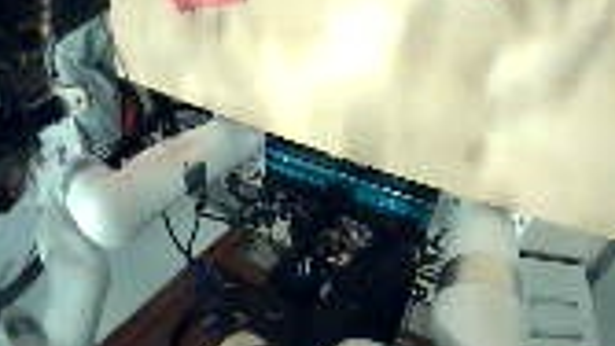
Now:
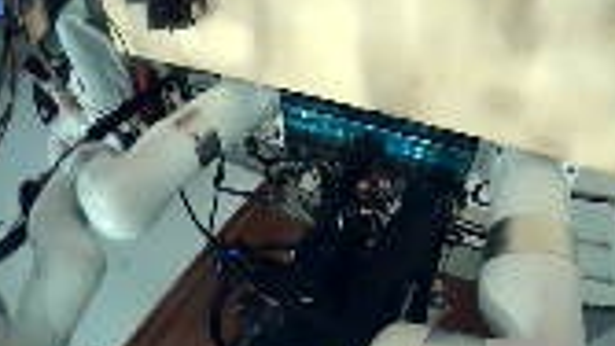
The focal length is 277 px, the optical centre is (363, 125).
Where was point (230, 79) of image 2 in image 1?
[220, 118]
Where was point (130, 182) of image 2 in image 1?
[121, 195]
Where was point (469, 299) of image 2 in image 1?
out of view
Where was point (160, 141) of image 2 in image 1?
[151, 163]
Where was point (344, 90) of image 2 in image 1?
[321, 139]
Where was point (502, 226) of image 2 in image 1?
[453, 262]
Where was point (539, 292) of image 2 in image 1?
[475, 321]
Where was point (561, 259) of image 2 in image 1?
[504, 293]
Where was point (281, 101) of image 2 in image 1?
[265, 144]
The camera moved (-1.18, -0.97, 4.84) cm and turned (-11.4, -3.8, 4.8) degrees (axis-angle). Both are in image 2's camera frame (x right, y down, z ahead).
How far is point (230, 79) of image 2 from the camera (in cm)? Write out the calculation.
Same point in image 1: (220, 118)
Lens distortion: too large to triangulate
Estimated depth ≈ 42.6 cm
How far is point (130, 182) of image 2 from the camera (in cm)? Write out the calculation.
Same point in image 1: (121, 195)
Lens distortion: too large to triangulate
Estimated depth ≈ 26.2 cm
